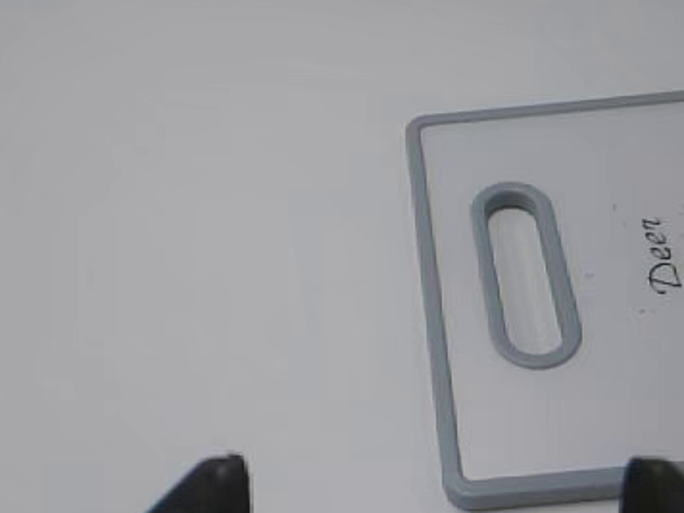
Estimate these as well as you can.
Question: Estimate the camera's range to the surface at [383, 429].
Answer: 39.3cm

Question: What distance separates the surface at [298, 185] from the camera?
Answer: 49.4cm

Question: So how far away from us is the surface at [625, 91] in this picture?
Answer: 51.6cm

Question: Could you check which is nearer to the camera, the surface at [588, 125] or the surface at [298, 398]?
Answer: the surface at [298, 398]

Question: Between the surface at [625, 91] and the surface at [588, 125], how far is it?
Answer: 4.1cm

Question: Can you tell how far the surface at [444, 350] is from the camera?
Answer: 40.9cm

Question: Find the depth of the surface at [227, 268].
Answer: 46.2cm

